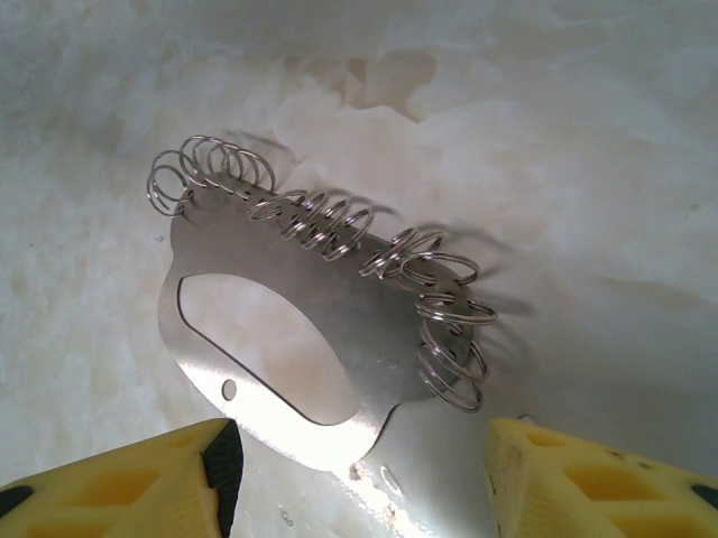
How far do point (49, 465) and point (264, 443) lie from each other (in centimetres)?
13.6

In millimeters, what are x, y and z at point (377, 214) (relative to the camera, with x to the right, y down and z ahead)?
(6, -20, 153)

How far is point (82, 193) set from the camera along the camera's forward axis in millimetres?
255

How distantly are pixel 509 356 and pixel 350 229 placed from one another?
69 millimetres

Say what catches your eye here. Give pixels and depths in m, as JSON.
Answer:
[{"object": "cocktail strainer", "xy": [338, 325], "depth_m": 0.151}]

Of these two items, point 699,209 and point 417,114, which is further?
point 417,114

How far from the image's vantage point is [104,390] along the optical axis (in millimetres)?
206

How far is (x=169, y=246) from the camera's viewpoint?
205mm

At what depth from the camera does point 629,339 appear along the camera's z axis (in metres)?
0.109

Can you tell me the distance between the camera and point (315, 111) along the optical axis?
0.179 meters

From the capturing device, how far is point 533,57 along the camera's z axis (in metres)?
0.138

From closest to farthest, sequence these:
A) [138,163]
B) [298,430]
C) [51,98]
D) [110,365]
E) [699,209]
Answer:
[699,209] < [298,430] < [110,365] < [138,163] < [51,98]

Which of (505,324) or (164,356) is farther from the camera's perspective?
(164,356)

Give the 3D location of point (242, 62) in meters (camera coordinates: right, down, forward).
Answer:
(-0.055, -0.101, 0.209)

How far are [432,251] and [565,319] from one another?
0.044 meters

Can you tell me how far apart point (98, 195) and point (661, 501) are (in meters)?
0.275

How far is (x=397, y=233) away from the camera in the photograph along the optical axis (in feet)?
0.485

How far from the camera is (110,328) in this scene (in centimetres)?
21.4
